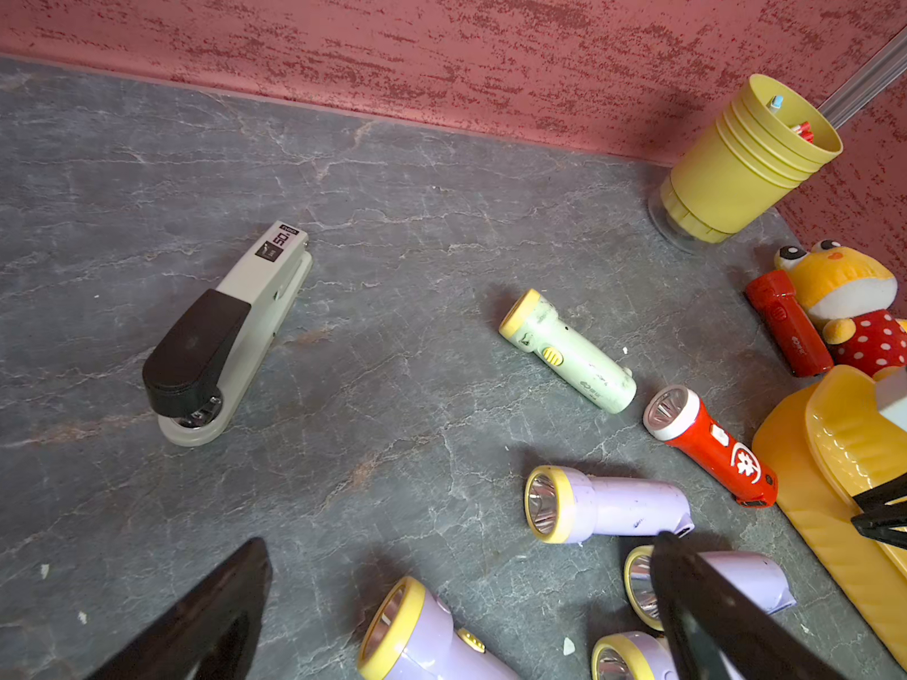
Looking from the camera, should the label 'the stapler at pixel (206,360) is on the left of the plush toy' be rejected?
no

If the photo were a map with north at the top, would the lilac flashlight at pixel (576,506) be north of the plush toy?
no

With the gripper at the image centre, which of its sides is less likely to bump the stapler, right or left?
right

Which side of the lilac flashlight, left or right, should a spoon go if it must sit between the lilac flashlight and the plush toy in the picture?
right

